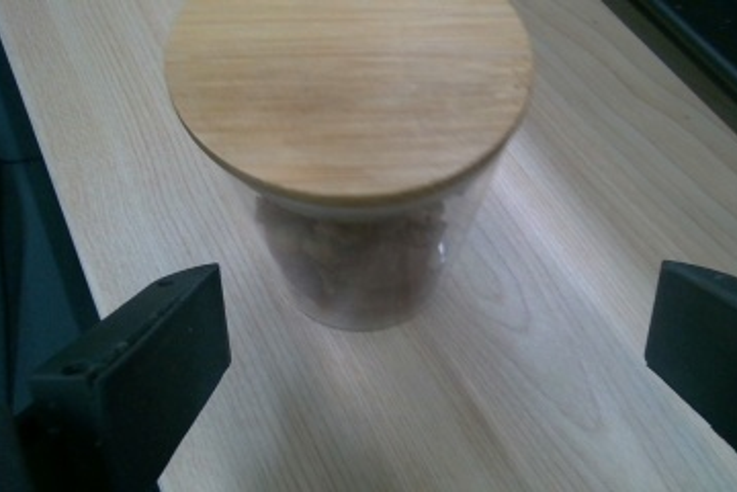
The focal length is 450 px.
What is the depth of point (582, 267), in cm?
16.0
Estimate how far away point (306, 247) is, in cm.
9.1
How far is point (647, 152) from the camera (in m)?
0.18
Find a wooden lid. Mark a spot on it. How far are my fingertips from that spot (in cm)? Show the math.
Where the fingertips would meet: pixel (429, 272), depth ≈ 11.2 cm
Wooden lid: pixel (351, 99), depth ≈ 7.7 cm
Forward = object depth - fingertip depth = 7.7 - 11.2 = -3.5 cm
Right of the fingertips ≈ -1.6 cm
Down from the fingertips ≈ -3.2 cm
Distance = √(forward² + right² + down²) = √((-3.5)² + (-1.6)² + (-3.2)²) = 5.0 cm
